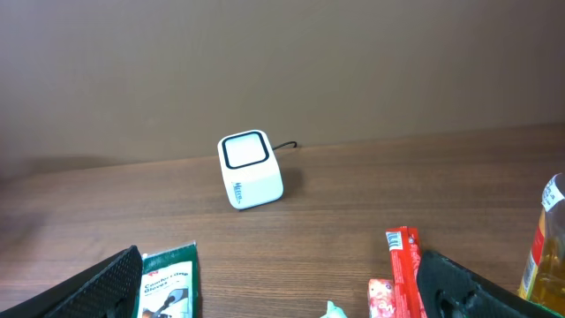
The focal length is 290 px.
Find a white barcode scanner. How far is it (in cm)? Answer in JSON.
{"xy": [248, 160], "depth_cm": 46.7}
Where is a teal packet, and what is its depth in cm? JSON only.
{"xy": [168, 296], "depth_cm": 32.7}
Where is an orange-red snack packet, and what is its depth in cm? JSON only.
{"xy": [403, 238], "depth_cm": 29.5}
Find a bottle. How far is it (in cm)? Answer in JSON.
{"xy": [542, 286], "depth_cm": 19.3}
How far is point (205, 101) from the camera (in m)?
0.64
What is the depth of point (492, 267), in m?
0.29
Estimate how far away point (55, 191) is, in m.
0.68
